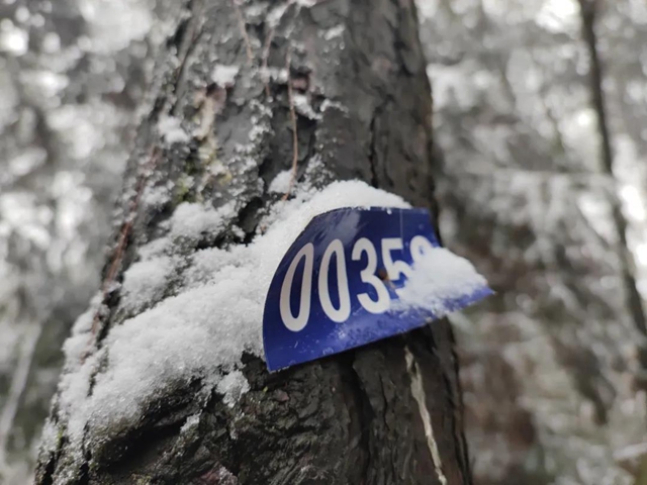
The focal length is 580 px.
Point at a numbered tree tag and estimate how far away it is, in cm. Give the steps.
Position in the image: (362, 284)
Endpoints: (263, 318), (461, 258)
Apparent span = √((461 − 263)² + (318 − 258)²) = 207 px
Actual span ≈ 7.5 cm
Depth = focal length × actual span ÷ apparent span = 580 × 7.5 ÷ 207 = 21.0 cm
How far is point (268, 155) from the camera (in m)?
0.227
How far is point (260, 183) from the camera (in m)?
0.221
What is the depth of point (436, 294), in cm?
23.1
